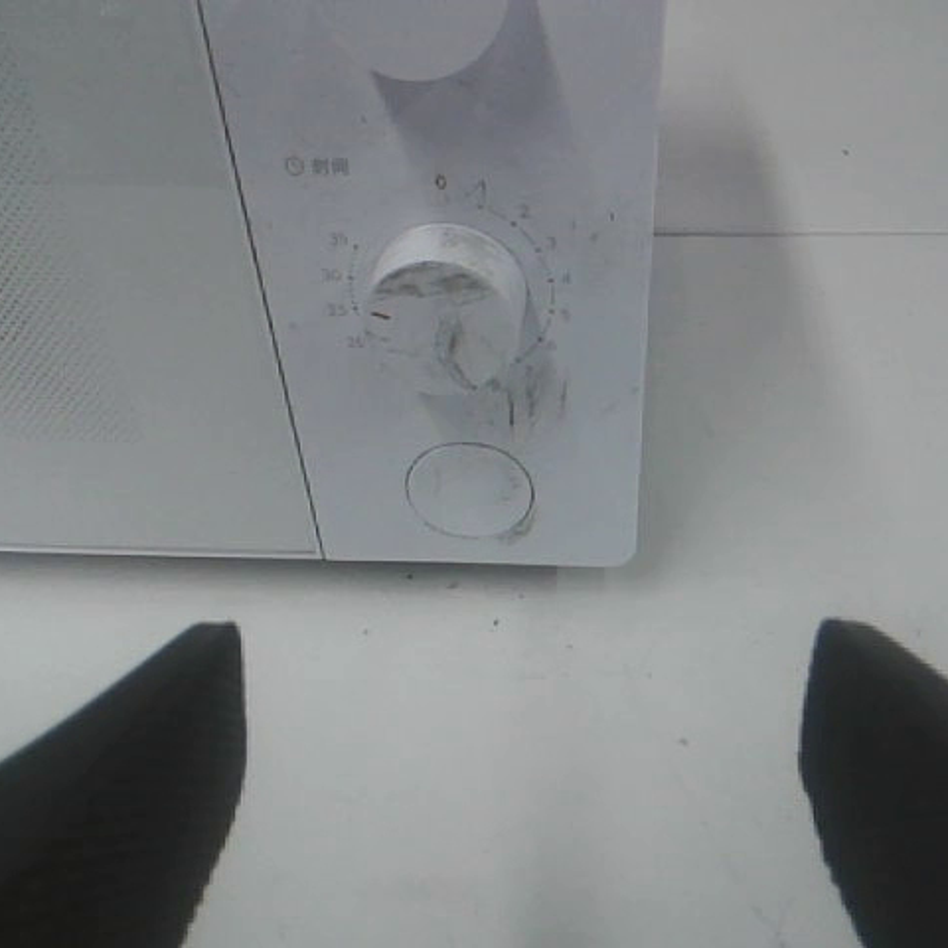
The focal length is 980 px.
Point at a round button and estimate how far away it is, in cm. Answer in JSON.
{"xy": [471, 492], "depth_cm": 27.9}
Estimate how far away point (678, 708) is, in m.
0.275
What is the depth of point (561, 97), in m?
0.207
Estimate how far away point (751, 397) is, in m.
0.394
